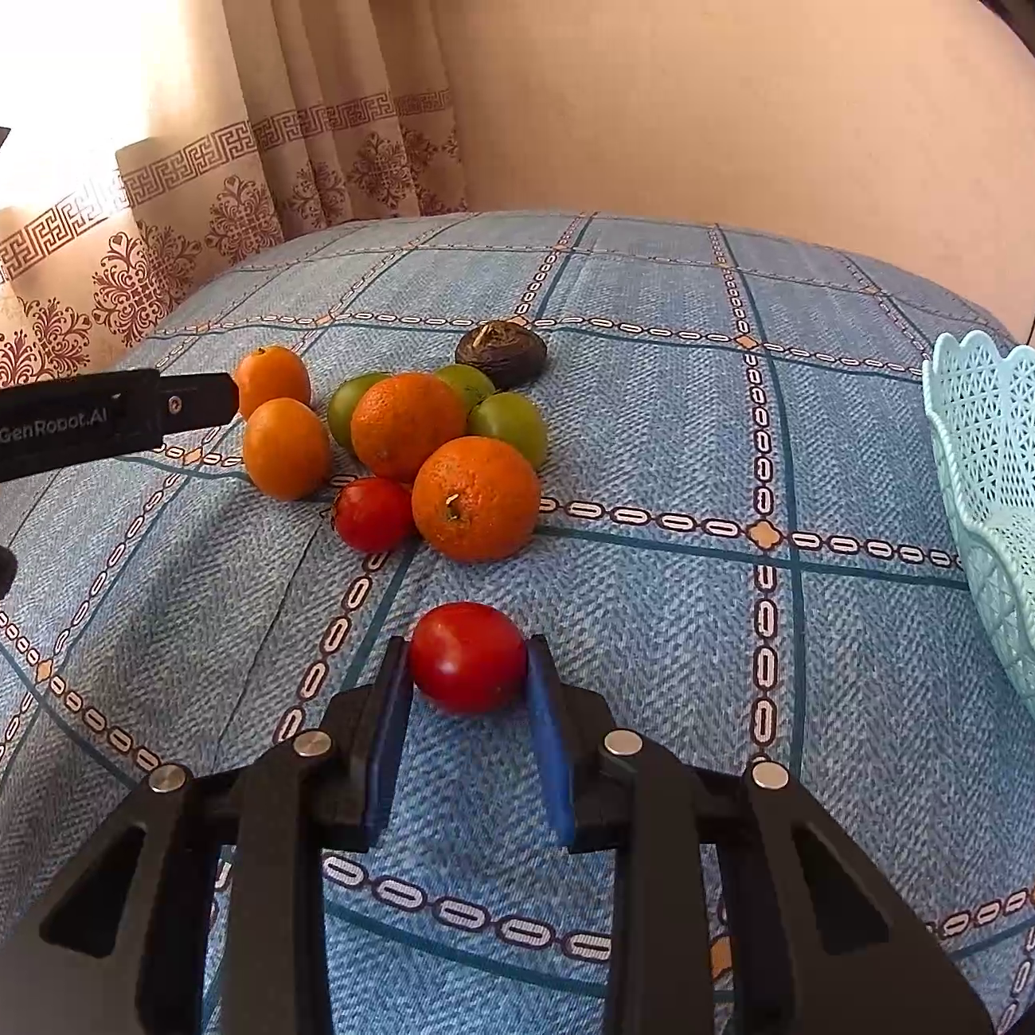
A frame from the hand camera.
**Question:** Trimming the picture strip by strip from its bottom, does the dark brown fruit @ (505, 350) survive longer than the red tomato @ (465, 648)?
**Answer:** yes

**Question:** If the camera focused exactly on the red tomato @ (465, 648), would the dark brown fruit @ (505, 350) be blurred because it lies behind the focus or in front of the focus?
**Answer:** behind the focus

